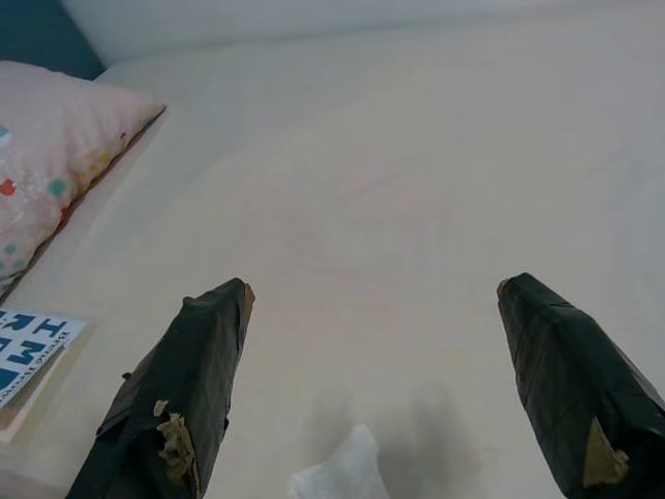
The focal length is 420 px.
Q: Estimate the distance from the camera to the spot at pixel (x=111, y=332). Report lengths in centimetres.
A: 49.4 cm
Q: Compared with the tissue seen at (x=343, y=473), is the spot at pixel (x=19, y=183) farther from the camera? Answer yes or no.
A: yes
Q: how far between the spot at pixel (x=550, y=432) and the tissue seen at (x=343, y=473)
Report lengths in centimetres.
A: 29.6 cm
Q: Guess how far the spot at pixel (x=268, y=78) is from the lens. Report lengths in centimetres.
A: 80.2 cm
Q: Estimate the distance from the camera to the spot at pixel (x=325, y=442). Report lengths in centimetres.
A: 35.3 cm
Q: the spot at pixel (x=550, y=432) or the spot at pixel (x=132, y=23) nearer to camera
A: the spot at pixel (x=550, y=432)
